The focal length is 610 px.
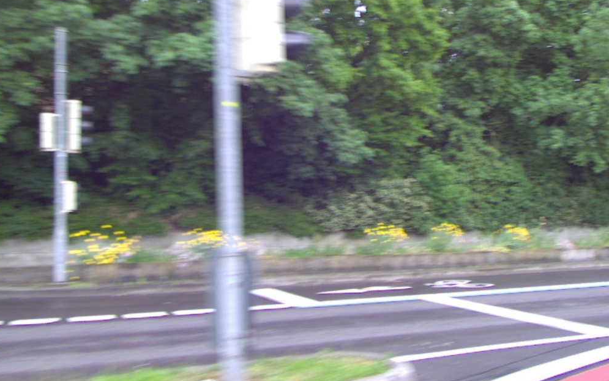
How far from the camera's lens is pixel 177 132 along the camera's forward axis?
1470 cm

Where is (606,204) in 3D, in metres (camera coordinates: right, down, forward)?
(11.11, 0.53, 23.16)

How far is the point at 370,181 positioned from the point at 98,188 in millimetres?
7570

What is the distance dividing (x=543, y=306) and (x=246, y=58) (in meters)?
6.62

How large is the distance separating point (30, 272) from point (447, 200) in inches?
470

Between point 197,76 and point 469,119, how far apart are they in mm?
9616

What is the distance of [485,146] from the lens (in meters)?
19.5

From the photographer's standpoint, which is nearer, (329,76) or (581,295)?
(581,295)

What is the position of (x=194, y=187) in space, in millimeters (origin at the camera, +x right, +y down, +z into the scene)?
(-2716, -72, 14833)

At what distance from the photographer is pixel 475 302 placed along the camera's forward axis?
9.52m

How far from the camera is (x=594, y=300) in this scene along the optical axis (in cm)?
996

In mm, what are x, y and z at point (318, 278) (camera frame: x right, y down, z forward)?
(267, 1627, 11704)

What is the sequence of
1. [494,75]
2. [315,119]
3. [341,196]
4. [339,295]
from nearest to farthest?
[339,295]
[315,119]
[341,196]
[494,75]

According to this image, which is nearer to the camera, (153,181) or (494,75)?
(153,181)

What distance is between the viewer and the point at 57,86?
41.9 ft

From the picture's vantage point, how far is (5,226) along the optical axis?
1246 centimetres

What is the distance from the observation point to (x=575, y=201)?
22178 millimetres

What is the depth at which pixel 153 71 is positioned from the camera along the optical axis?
39.3 feet

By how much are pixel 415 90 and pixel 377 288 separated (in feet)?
26.1

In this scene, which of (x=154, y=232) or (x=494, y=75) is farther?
(x=494, y=75)

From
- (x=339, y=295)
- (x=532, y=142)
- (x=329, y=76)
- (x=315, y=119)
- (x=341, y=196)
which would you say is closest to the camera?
(x=339, y=295)

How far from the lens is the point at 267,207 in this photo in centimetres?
1630

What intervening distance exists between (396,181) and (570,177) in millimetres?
12017
